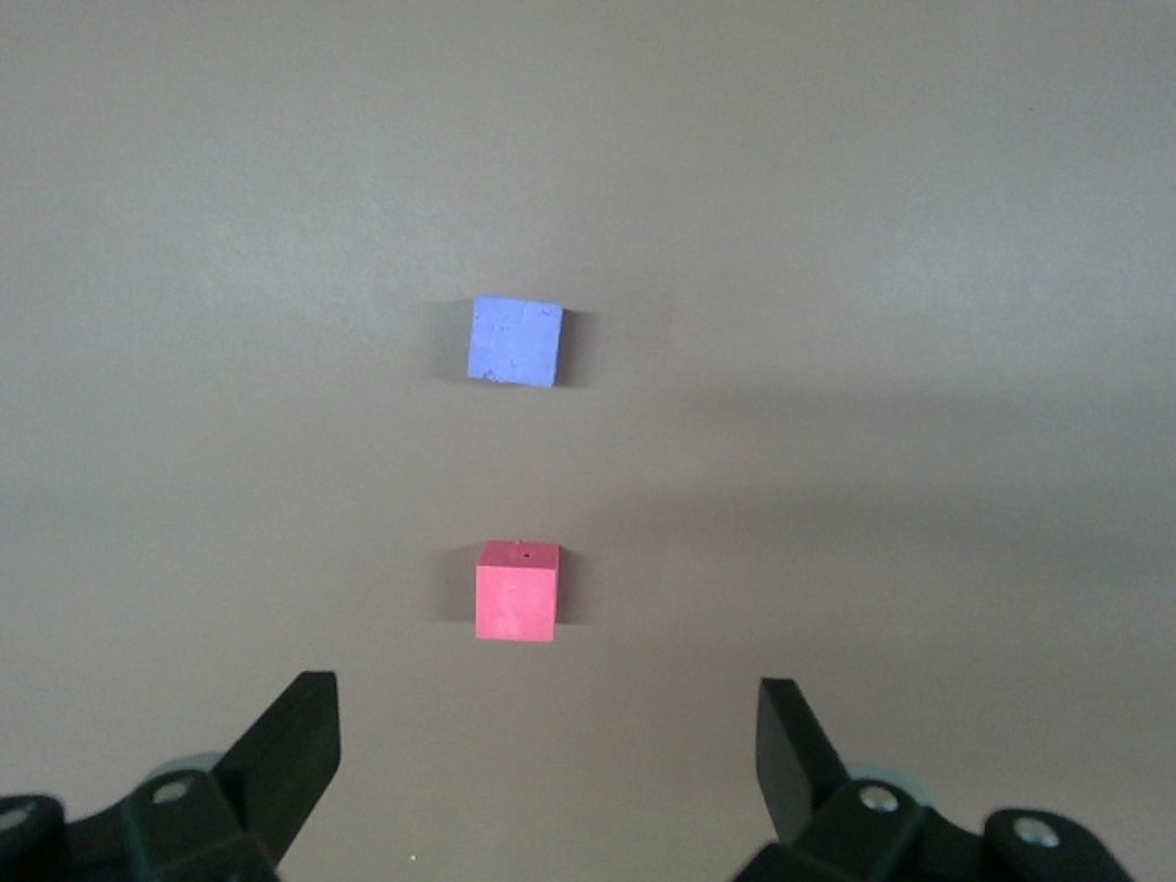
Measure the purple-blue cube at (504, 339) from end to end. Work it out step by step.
Physical size ≈ 6.1 cm
Edges: (470, 336), (556, 345)
Size in the image = √((556 − 470)² + (345 − 336)²) = 86 px
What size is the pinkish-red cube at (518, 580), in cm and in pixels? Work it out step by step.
Physical size ≈ 7.6 cm
Edges: (518, 542), (518, 640)
Size in the image = 640 − 542 = 98 px
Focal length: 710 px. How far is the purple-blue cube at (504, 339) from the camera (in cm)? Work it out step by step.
Depth = focal length × physical size ÷ size in the image = 710 × 6.1 ÷ 86 = 50.4 cm
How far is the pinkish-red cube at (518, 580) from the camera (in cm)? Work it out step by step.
Depth = focal length × physical size ÷ size in the image = 710 × 7.6 ÷ 98 = 55.1 cm
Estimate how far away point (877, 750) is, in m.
0.629
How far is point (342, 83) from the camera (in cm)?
52.6
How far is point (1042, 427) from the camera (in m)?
0.580
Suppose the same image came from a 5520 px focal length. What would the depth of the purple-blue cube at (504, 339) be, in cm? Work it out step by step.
Depth = focal length × physical size ÷ size in the image = 5520 × 6.1 ÷ 86 = 391.5 cm
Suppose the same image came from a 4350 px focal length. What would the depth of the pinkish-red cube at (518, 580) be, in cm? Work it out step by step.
Depth = focal length × physical size ÷ size in the image = 4350 × 7.6 ÷ 98 = 337.3 cm
